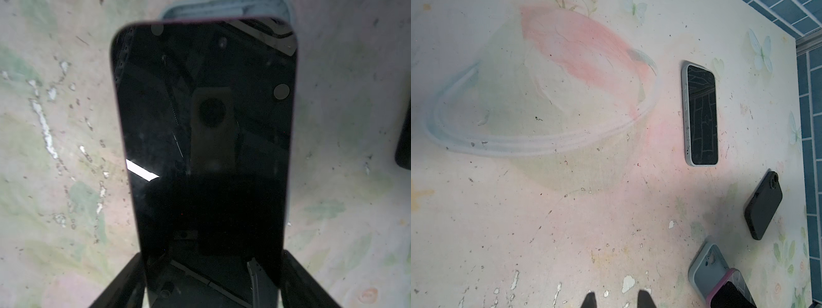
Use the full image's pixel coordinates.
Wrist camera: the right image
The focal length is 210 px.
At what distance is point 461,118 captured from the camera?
0.187 m

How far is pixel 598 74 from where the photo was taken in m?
0.269

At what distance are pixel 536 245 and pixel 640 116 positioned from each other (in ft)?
0.644

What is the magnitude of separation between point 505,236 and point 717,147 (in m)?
0.343

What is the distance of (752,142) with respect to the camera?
45.9 cm

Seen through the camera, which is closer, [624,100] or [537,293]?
[537,293]

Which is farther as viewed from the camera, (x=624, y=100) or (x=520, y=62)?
(x=624, y=100)

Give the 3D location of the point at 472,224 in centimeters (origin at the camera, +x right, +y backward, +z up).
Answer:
(-12.6, -17.8, -5.8)

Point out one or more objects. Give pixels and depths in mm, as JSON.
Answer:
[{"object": "grey-blue case", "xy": [706, 266], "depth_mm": 330}]

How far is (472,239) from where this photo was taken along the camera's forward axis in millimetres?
176

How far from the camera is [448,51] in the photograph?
190 millimetres

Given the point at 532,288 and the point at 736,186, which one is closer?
the point at 532,288

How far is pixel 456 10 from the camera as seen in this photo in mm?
199

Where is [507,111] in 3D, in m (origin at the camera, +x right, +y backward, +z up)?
(-0.105, -0.207, 0.037)

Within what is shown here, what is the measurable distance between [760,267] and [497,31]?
0.580 metres

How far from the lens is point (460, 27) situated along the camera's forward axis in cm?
19.8

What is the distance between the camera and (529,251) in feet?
0.649

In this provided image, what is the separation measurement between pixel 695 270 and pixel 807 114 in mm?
645
